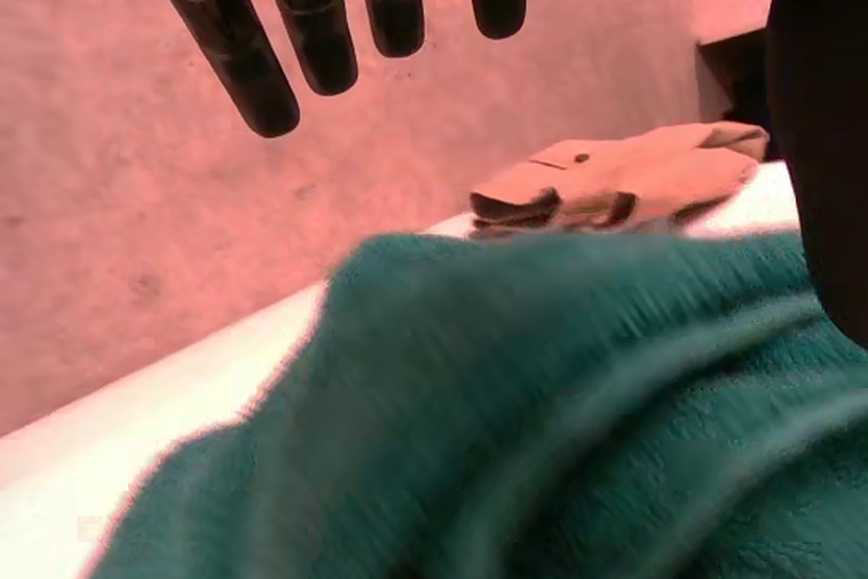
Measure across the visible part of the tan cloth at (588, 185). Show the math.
Real size ≈ 27.1 cm
Edge pixels: (472, 201), (757, 163)
Apparent size = √((757 − 472)² + (201 − 163)²) = 288 px
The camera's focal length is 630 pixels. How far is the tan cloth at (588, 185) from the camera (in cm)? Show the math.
Depth = focal length × real size ÷ apparent size = 630 × 27.1 ÷ 288 = 59.3 cm
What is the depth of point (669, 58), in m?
1.500
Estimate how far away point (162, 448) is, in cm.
39.0
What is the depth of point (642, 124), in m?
1.390
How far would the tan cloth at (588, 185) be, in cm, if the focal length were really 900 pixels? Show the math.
Depth = focal length × real size ÷ apparent size = 900 × 27.1 ÷ 288 = 84.7 cm
